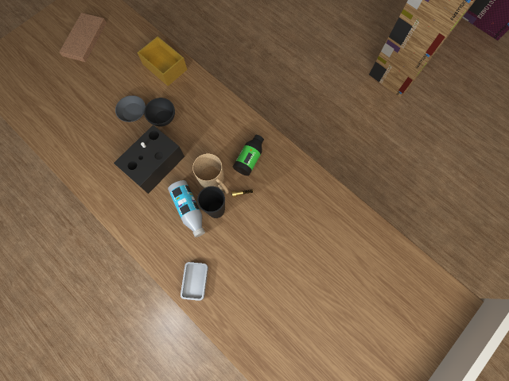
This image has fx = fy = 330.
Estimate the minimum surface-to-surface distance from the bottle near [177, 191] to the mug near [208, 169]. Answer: 1.2 in
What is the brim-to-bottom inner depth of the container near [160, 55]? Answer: 2.1 in
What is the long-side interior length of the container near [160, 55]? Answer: 4.4 in
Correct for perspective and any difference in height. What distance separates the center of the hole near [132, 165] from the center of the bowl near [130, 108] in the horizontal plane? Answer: 8.2 in
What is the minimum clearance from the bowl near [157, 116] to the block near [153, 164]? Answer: 0.7 in
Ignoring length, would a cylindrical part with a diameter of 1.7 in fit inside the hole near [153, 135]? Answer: No
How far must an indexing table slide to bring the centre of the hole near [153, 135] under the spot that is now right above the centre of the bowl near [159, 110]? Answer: 3.7 in
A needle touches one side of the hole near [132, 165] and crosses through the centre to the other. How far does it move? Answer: 1.0 in
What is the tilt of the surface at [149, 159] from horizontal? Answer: 0 deg
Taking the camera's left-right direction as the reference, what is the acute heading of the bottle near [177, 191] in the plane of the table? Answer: 63 deg
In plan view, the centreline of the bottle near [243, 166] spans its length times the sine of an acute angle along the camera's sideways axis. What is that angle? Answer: 27 deg
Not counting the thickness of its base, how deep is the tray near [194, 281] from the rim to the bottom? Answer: 0.6 in
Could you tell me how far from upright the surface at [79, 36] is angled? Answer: 90 deg
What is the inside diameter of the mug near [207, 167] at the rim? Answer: 3.0 in
